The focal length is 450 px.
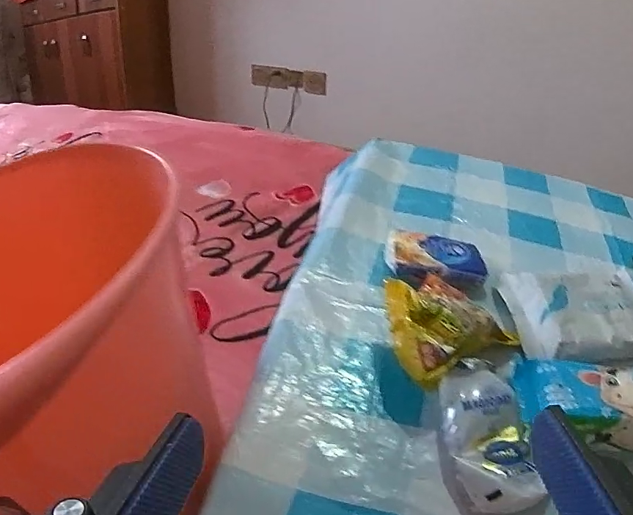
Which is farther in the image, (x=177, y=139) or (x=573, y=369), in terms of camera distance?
(x=177, y=139)

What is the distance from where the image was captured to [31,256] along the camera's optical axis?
0.270 m

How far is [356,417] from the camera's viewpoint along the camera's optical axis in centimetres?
24.3

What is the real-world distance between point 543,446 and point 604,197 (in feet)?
1.639

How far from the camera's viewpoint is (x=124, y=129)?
0.869m

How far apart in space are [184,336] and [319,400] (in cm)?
9.0

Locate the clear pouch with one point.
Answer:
(488,449)

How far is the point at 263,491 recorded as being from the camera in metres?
0.205

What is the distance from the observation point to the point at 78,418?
0.137m

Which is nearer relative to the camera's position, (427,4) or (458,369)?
(458,369)

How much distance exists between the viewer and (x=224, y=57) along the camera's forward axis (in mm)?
1792

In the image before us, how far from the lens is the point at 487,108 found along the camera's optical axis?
4.644ft

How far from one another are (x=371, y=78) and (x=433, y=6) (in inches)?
14.37

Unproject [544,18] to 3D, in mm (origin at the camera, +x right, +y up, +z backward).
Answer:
(689, 773, -1144)

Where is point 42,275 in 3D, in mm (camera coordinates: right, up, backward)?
(-195, -8, -277)

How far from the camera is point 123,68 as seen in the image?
5.543 feet

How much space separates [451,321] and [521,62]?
1.351 meters
